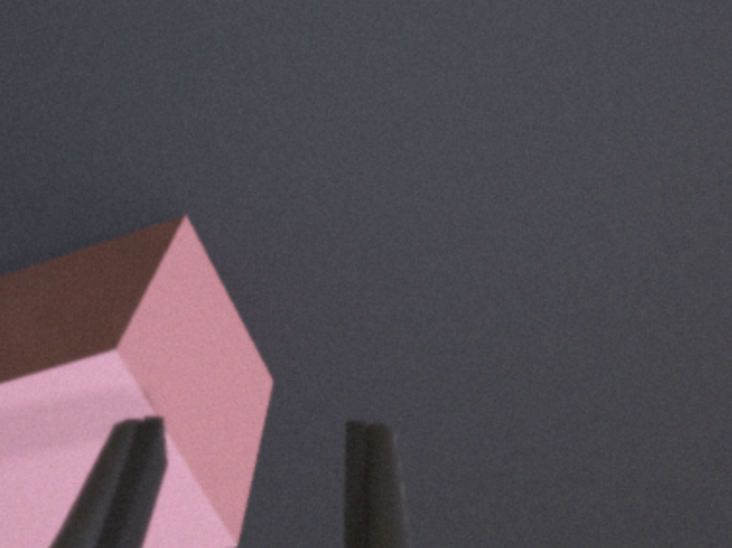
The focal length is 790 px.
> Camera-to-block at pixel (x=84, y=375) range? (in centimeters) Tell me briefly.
I'd estimate 11.1 cm.
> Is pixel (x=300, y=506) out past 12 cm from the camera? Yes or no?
Yes
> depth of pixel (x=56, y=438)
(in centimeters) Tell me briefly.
It's 11.8 cm away.
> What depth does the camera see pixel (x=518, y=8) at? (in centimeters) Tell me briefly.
Approximately 12.1 cm.
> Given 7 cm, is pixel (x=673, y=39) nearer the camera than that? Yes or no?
No
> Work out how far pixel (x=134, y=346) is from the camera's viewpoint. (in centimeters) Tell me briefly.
I'd say 11.4 cm.
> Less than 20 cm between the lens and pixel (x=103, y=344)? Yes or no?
Yes
